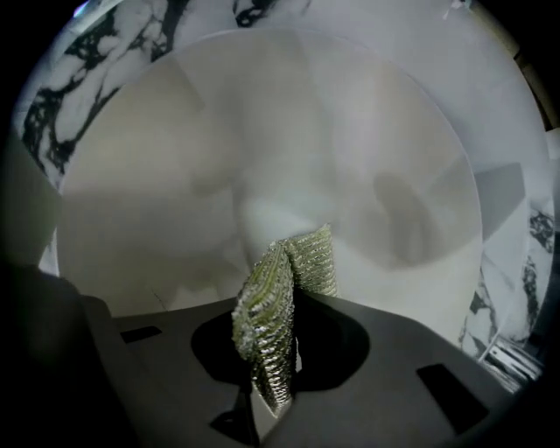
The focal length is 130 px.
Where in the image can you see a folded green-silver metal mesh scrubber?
(267, 315)

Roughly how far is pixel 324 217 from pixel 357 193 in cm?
3.9

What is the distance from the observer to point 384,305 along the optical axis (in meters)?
0.129

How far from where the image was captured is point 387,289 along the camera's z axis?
0.412 feet

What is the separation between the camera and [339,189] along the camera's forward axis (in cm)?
11.3

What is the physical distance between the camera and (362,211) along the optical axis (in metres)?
0.116

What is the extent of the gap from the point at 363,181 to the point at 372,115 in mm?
63

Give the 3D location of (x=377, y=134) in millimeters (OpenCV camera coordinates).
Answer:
(85, -82, 89)

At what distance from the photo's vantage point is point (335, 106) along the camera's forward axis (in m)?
0.091

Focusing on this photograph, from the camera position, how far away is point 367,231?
0.390 ft

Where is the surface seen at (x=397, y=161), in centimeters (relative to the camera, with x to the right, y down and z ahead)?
(10.8, -6.0, 9.4)

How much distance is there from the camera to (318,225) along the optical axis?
12.2 centimetres

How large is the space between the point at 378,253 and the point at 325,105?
0.504ft

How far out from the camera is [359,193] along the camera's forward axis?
0.368 ft
